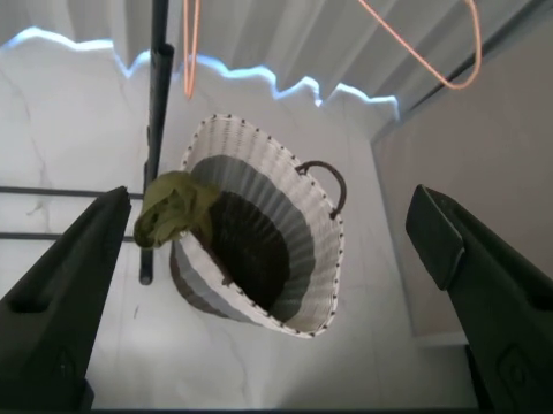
Query: Pixel (40, 44) or pixel (530, 237), which one's closer? Reply in plain English.
Result: When pixel (530, 237) and pixel (40, 44) are compared by distance to the camera, the closer is pixel (530, 237).
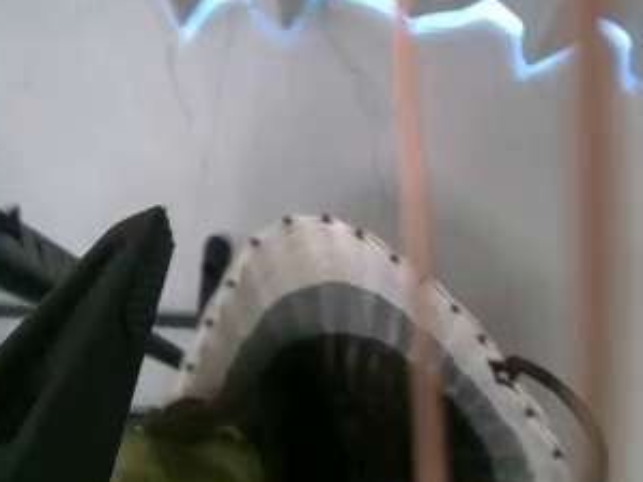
Query: Pixel (465, 427) or pixel (540, 285), which one's closer? Reply in plain English.
Result: When pixel (540, 285) and pixel (465, 427) are compared by distance to the camera, the closer is pixel (465, 427).
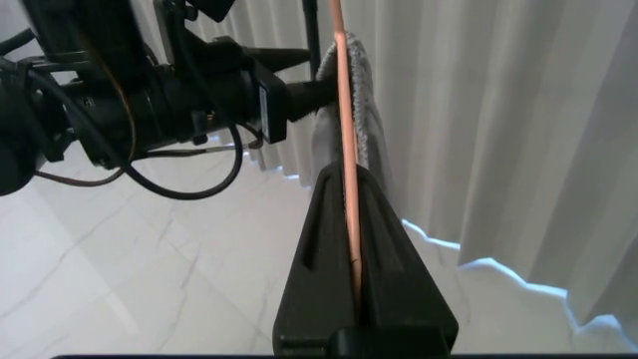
Query: Pixel (33, 267) or pixel (33, 196), which one's closer? Reply in plain English.
Result: When pixel (33, 196) and pixel (33, 267) are compared by distance to the camera, the closer is pixel (33, 267).
